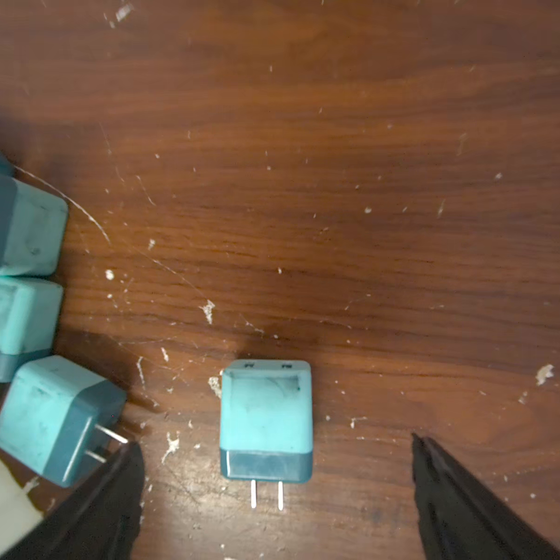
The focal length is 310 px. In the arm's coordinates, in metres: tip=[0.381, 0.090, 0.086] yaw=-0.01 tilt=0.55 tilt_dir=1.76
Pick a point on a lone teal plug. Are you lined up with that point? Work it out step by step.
Lone teal plug: at (265, 421)
Where the gripper would land: (270, 419)
Gap right in the picture ≈ -0.002 m
Gap up in the picture ≈ -0.001 m
Picture right, in the arm's axes = (cos(yaw), sin(yaw)) = (cos(-0.01), sin(-0.01)) = (1.000, -0.010)
Picture up, in the arm's axes = (-sin(yaw), cos(yaw)) = (0.010, 1.000)
Move = gap right × picture right + gap up × picture up = -0.002 × (1.000, -0.010) + (-0.001) × (0.010, 1.000) = (-0.002, -0.001) m
Goal = tip + move = (0.381, 0.090) + (-0.002, -0.001) = (0.379, 0.089) m
Distance to move = √((-0.002)² + (-0.001)²) = 0.002 m
Lined up (within 0.02 m)? 0.002 < 0.02, so yes
